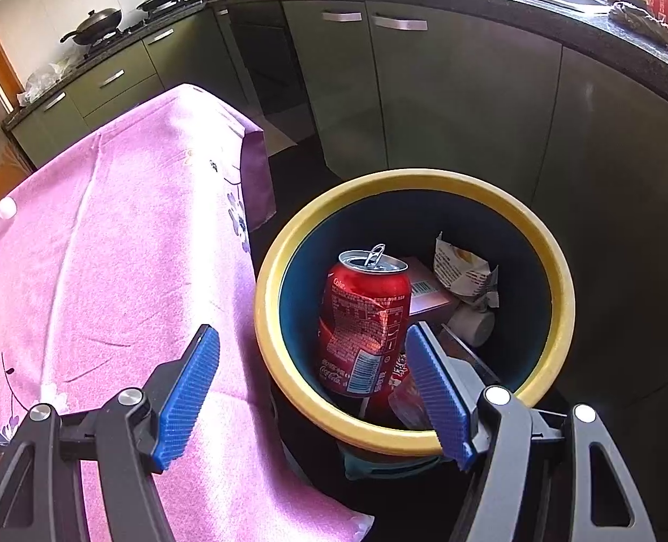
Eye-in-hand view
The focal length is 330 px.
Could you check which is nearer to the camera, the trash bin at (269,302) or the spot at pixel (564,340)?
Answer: The spot at pixel (564,340).
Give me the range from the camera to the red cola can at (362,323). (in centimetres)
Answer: Around 24.5 centimetres.
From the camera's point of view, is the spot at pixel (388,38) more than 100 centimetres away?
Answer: No.
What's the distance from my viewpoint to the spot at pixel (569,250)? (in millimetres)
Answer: Around 441 millimetres.
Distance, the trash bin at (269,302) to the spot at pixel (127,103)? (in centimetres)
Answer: Around 176.3 centimetres.
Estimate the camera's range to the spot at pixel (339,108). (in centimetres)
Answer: Around 87.6 centimetres.
